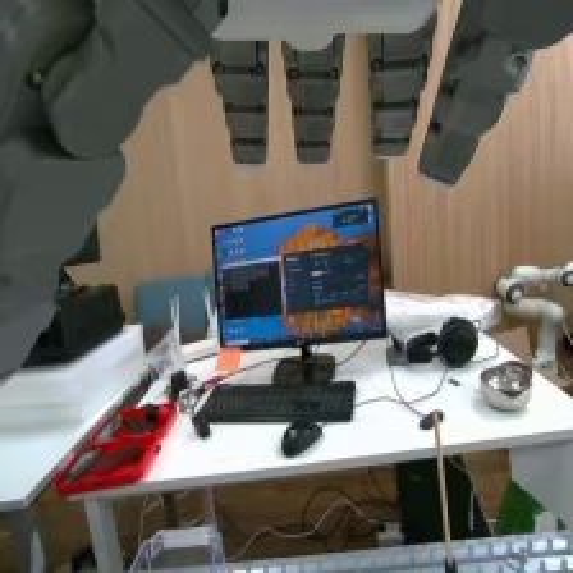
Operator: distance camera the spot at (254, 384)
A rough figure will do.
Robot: 111 cm
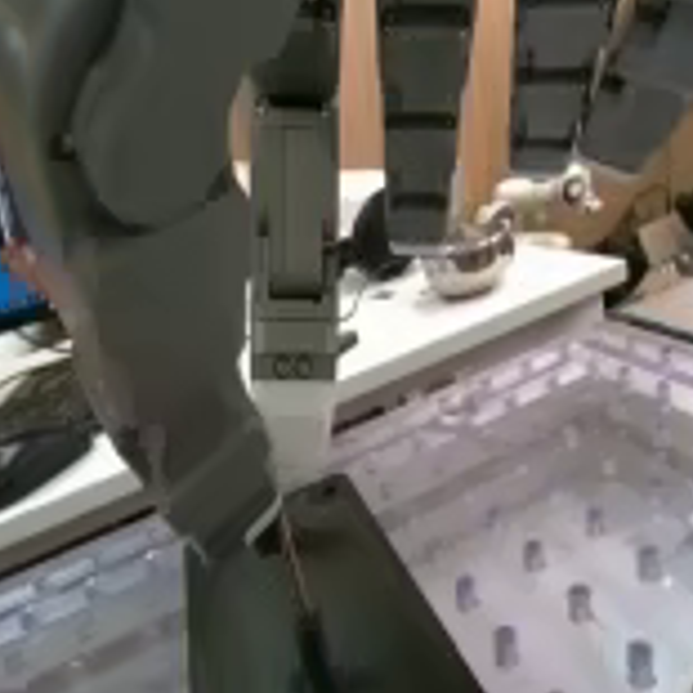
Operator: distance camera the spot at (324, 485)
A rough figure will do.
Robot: 26 cm
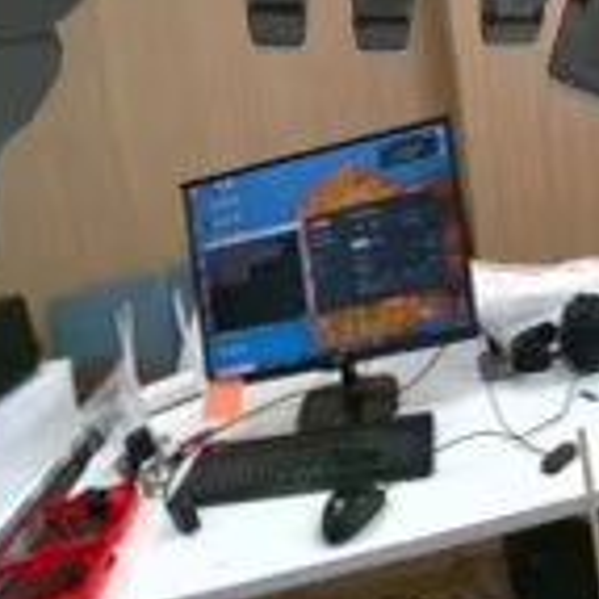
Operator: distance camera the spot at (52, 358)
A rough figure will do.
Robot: 296 cm
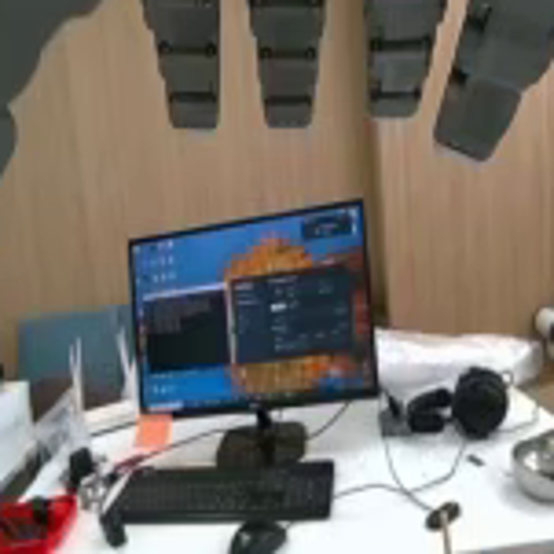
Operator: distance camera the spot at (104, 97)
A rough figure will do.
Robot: 280 cm
